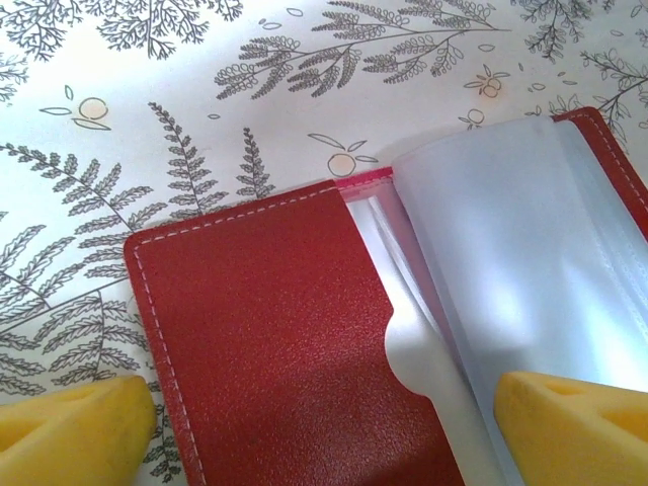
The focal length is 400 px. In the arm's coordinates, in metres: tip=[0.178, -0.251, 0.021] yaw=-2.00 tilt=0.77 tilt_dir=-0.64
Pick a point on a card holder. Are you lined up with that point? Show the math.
Card holder: at (284, 334)
Spot straight below the gripper: (335, 388)
Offset right in the image ≈ -0.012 m
Offset up in the image ≈ 0.012 m
Image right, in the arm's axes = (cos(yaw), sin(yaw)) = (cos(-2.00), sin(-2.00)) = (-0.416, -0.909)
Image up, in the arm's axes = (-sin(yaw), cos(yaw)) = (0.909, -0.416)
Move = offset right × image right + offset up × image up = -0.012 × (-0.416, -0.909) + 0.012 × (0.909, -0.416) = (0.016, 0.006) m
New position = tip + move = (0.178, -0.251) + (0.016, 0.006) = (0.194, -0.245) m
Distance to move = √(0.016² + 0.006²) = 0.017 m
Lined up (within 0.02 m)? 0.017 < 0.02, so yes
